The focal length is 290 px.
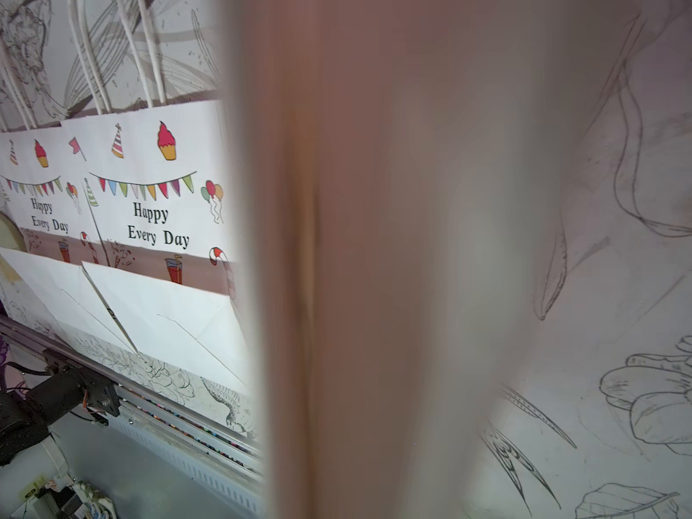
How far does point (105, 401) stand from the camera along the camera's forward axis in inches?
17.36

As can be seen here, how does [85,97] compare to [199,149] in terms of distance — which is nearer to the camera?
[199,149]

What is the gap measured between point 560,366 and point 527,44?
0.161m

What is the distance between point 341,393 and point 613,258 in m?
0.180

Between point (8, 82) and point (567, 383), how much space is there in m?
0.546

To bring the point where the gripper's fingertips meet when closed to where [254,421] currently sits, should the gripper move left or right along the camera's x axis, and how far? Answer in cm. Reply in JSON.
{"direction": "left", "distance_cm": 9.3}

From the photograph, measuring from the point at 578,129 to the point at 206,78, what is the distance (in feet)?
0.741

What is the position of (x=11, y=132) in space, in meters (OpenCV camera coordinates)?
(-0.397, -0.140, 0.302)

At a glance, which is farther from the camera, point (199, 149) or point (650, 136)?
point (199, 149)

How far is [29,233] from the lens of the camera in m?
0.375

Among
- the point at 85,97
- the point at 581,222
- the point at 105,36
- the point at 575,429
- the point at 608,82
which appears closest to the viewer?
the point at 608,82

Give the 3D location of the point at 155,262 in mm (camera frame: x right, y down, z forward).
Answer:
(-204, 3, 292)

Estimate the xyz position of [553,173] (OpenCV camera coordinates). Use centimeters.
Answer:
(10.1, -4.0, 15.4)

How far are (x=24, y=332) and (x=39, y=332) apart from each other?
73 millimetres

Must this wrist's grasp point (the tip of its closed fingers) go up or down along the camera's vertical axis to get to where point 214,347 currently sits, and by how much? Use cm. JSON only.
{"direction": "down", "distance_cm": 3.3}

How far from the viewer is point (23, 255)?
0.338m

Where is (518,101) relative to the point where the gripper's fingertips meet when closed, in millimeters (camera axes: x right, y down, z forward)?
(91, -119, 52)

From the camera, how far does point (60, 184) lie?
0.984ft

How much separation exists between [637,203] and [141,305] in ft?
1.265

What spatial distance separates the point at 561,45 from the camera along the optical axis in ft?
0.450

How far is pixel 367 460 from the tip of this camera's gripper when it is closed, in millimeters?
178

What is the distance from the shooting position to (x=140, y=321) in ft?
1.030

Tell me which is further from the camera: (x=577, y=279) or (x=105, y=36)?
(x=105, y=36)

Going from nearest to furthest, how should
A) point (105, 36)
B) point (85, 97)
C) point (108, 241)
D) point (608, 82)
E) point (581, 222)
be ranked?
point (608, 82) < point (581, 222) < point (105, 36) < point (85, 97) < point (108, 241)

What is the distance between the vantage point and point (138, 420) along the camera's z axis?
441 millimetres

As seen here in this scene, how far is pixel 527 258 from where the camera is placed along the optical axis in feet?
0.560

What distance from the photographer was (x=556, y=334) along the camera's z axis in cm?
18.0
